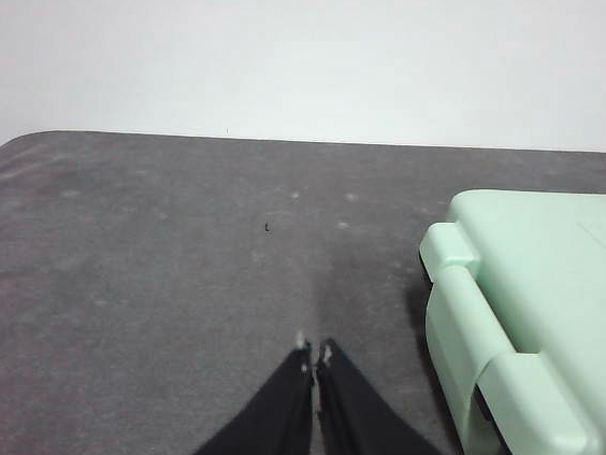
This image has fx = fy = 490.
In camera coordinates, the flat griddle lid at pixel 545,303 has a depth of 9.0 inches.
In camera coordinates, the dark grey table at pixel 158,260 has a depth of 16.0 inches.
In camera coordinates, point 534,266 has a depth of 10.1 inches.
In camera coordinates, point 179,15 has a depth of 24.9 inches.
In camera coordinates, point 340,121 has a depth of 27.6 inches.
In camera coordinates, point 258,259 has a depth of 16.3 inches.
